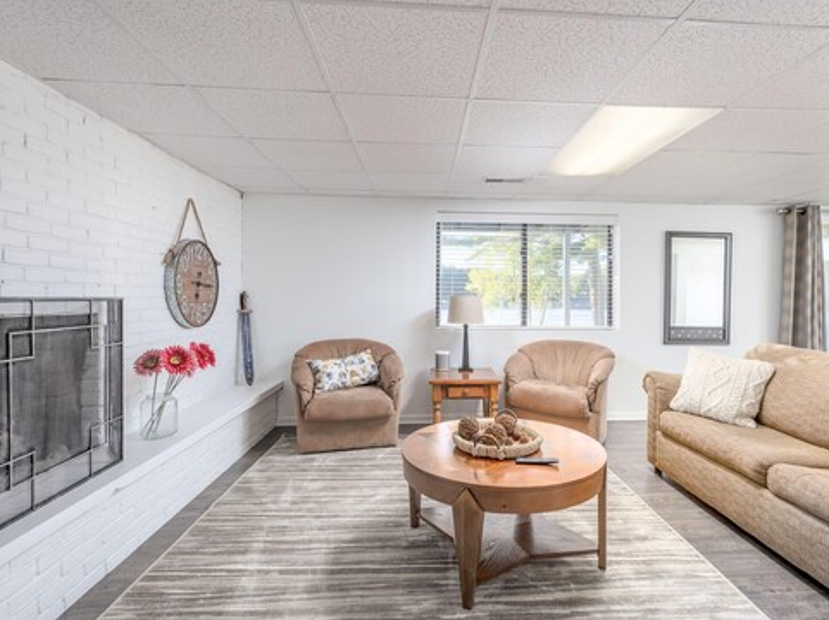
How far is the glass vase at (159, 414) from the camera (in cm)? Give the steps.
Opposite edges: (158, 393), (158, 439)
Physical size: about 27.9 cm
Apparent size = 439 - 393 = 46 px
Focal length: about 460 px
Depth = focal length * physical size / apparent size = 460 * 27.9 / 46 = 279.0 cm
